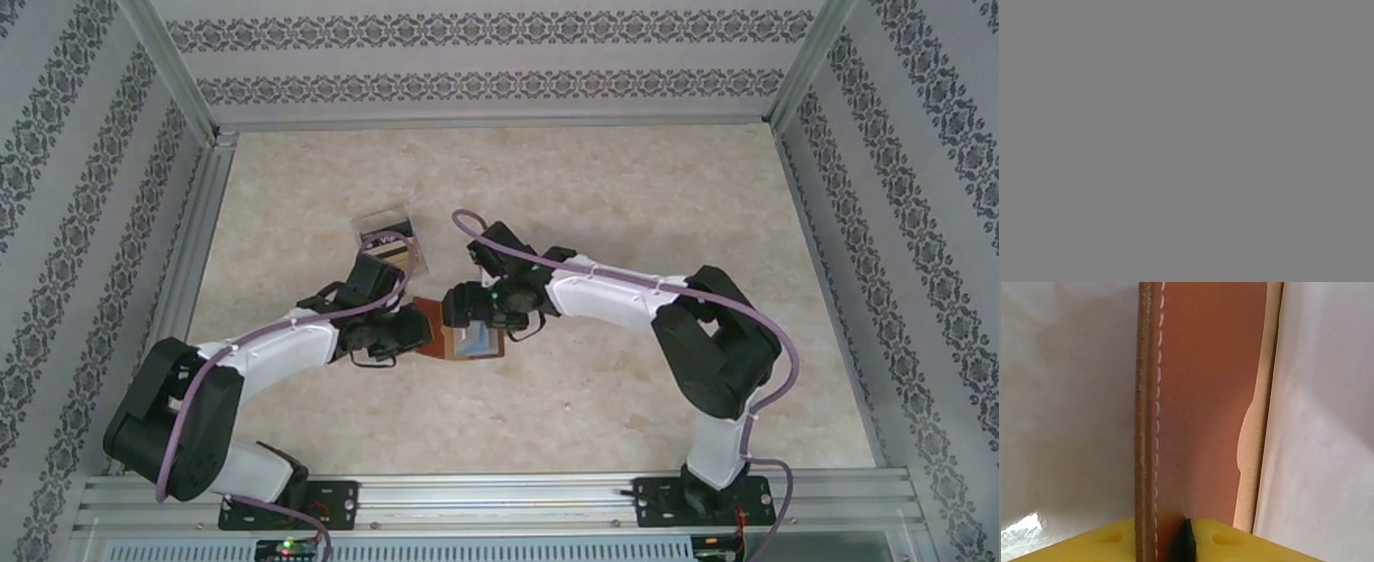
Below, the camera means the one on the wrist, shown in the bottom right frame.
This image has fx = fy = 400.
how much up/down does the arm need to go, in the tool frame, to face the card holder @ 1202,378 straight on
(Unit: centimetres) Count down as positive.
-3.7
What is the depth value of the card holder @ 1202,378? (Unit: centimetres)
8.5
